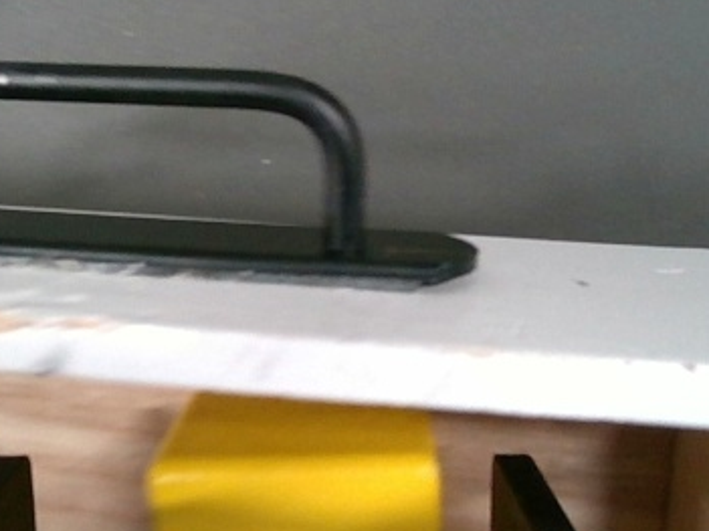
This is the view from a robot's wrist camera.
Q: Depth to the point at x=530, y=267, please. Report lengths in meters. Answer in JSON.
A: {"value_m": 0.152}
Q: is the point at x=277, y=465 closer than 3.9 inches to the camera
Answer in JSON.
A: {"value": false}
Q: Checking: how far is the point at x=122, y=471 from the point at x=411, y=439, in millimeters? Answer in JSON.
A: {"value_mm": 84}
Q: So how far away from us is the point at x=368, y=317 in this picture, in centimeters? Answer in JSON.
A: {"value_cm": 11.7}
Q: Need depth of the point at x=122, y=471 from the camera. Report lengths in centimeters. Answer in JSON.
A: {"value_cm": 19.0}
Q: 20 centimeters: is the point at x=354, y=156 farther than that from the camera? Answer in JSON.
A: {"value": false}
